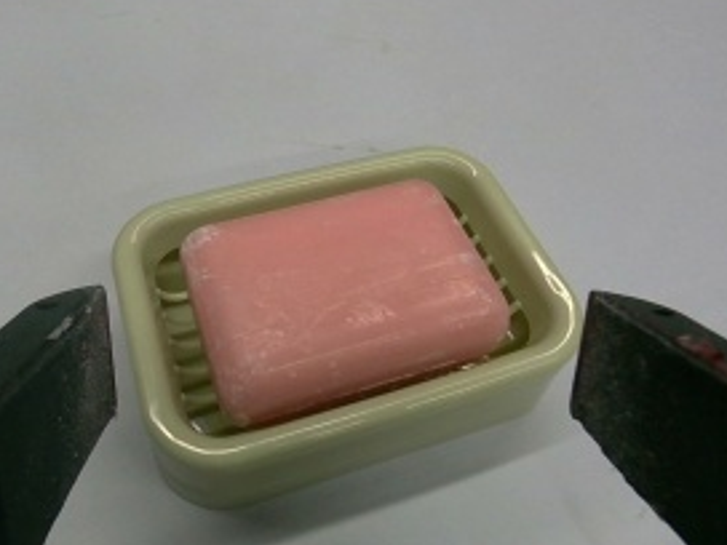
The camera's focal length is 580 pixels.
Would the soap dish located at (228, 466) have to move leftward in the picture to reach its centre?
No
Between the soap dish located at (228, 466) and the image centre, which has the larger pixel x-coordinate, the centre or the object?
The centre
